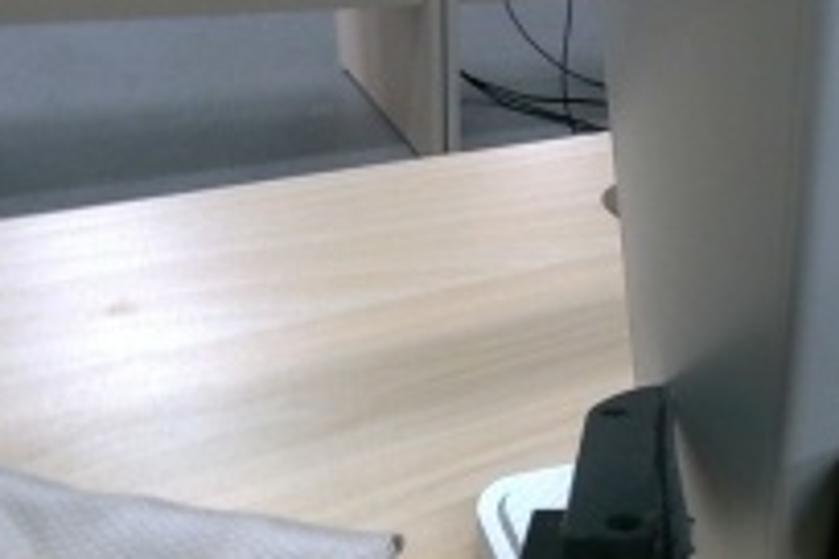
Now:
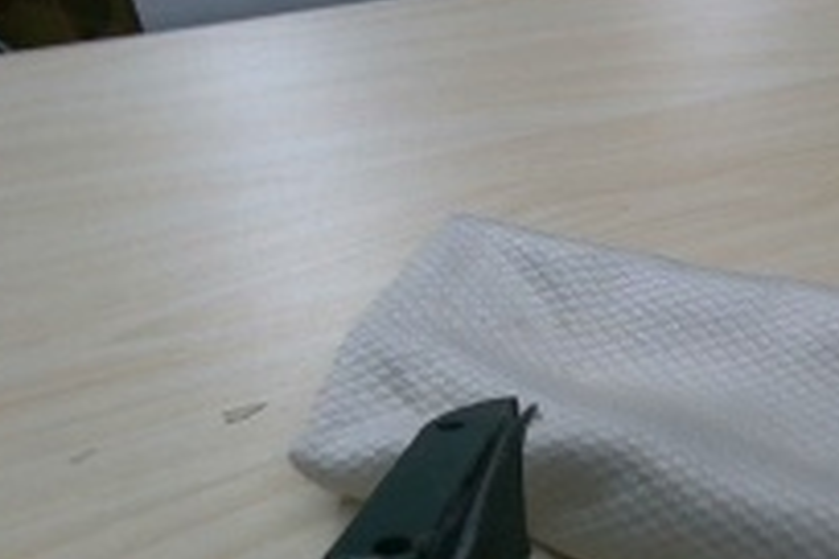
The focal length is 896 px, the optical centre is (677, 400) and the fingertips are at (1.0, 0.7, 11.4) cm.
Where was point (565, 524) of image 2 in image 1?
out of view
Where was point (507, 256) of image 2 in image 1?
[2, 504]
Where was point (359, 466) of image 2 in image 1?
out of view
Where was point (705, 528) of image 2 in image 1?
out of view
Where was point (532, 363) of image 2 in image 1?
out of view
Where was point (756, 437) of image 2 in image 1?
out of view
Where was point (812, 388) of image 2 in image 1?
out of view
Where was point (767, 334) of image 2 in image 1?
out of view
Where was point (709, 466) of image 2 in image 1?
out of view
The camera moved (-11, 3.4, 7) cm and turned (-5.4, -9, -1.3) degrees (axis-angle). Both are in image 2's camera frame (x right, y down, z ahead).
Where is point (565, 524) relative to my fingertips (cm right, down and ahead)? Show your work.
In image 1: out of view, so can't triangulate
Estimated depth: about 16.8 cm
Right of the camera = (x - centre x) * depth / focal length = (565 - 677) * 16.8 / 896 = -2.1 cm
Down from the camera = (y - centre y) * depth / focal length = (524 - 400) * 16.8 / 896 = 2.3 cm
From the fingertips = (right, down, depth) - fingertips = (-2.1, 2.3, 16.8) - (1.0, 0.7, 11.4) = (-3.1, 1.6, 5.4) cm
Would the fingertips close on that exact spot? no
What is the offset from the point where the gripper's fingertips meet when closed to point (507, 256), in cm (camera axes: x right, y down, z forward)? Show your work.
In image 1: (2, 504)
Lens distortion: small
With the camera's turn undone = (2, 504) rotated by (5.4, 9, 1.3) degrees = (203, 401)
Disparity in x = 203 - 507 = -304 px
Pixels from centre = 203 - 677 = -474 px
Depth = (focal length * move right - pixels from centre * move ahead) / disparity = (896 * (-11) - (-474) * 7) / (-304) = (-9856 - (-3318)) / (-304) = -6538 / (-304) = 21.5 cm
Right of the camera = (x - centre x) * depth / focal length = (507 - 677) * 21.5 / 896 = -4.1 cm
Down from the camera = (y - centre y) * depth / focal length = (256 - 400) * 21.5 / 896 = -3.5 cm
From the fingertips = (right, down, depth) - fingertips = (-4.1, -3.5, 21.5) - (1.0, 0.7, 11.4) = (-5.1, -4.2, 10.1) cm
Would the fingertips close on that exact spot? no
